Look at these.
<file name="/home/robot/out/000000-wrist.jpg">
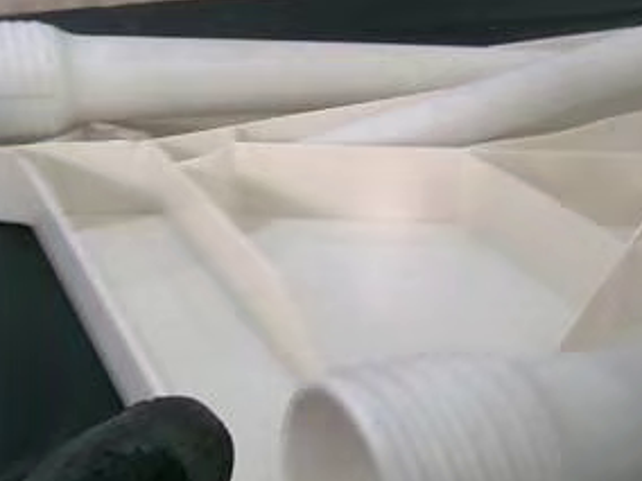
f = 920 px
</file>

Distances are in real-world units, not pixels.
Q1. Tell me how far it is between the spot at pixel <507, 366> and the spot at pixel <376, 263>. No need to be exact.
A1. 8 in

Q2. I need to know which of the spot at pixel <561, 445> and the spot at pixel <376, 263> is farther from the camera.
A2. the spot at pixel <376, 263>

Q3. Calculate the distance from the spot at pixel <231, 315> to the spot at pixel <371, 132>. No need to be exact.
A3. 5 in

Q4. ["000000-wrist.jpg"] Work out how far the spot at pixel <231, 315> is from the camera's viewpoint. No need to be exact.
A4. 13 in

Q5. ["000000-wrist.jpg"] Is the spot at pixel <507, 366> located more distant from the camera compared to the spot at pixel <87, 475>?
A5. yes

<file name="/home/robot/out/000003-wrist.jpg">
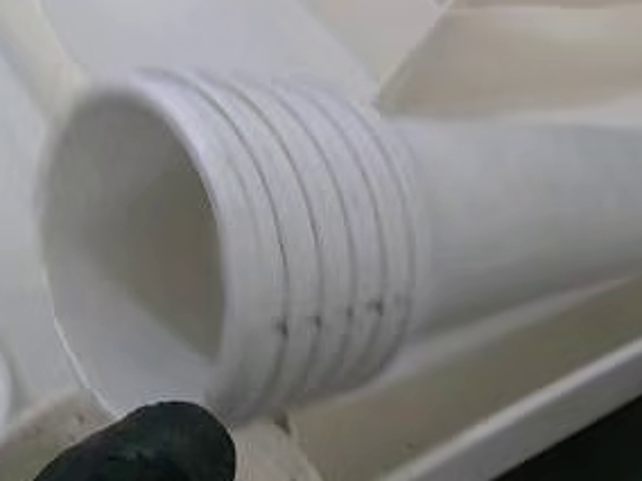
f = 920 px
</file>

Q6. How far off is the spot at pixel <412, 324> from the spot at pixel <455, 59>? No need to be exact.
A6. 7 in

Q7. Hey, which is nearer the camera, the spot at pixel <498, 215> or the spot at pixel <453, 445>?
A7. the spot at pixel <498, 215>

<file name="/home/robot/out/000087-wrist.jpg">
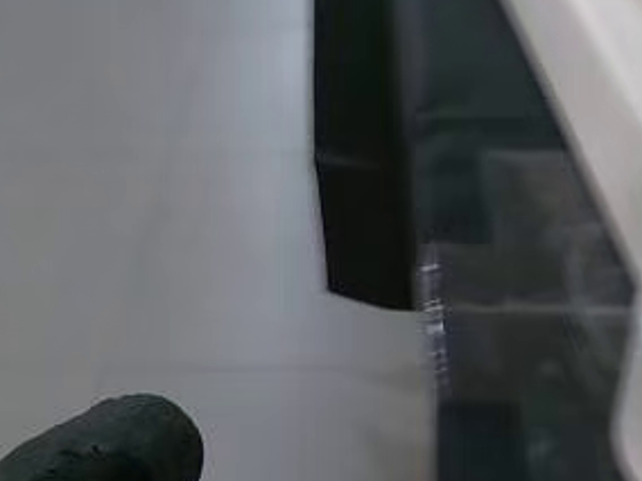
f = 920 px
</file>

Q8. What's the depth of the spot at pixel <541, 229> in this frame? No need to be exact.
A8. 9 in

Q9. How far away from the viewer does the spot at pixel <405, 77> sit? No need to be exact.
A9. 13 in

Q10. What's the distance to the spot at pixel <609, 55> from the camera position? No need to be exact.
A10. 10 in

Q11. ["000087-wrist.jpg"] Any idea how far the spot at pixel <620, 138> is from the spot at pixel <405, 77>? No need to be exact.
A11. 4 in

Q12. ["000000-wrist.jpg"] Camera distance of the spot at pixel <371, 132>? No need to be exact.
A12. 17 in

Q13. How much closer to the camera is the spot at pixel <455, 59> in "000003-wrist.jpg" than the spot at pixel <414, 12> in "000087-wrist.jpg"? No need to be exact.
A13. 2 in

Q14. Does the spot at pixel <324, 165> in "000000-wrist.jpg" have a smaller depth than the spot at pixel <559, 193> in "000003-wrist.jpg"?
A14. no

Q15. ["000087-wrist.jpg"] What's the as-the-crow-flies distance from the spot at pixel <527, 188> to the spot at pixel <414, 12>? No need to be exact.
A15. 5 in

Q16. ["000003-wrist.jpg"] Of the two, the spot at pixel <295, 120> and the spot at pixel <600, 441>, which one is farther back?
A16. the spot at pixel <600, 441>

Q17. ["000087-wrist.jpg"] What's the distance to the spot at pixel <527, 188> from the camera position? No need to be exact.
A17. 10 in

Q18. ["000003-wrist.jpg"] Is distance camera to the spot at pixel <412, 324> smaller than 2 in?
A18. no

